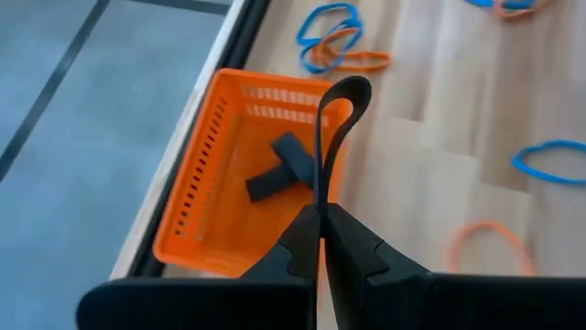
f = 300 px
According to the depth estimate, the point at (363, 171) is 25.8 cm from the camera.
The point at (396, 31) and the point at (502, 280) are 31.5 cm apart.
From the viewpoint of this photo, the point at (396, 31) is 30.0 cm away.
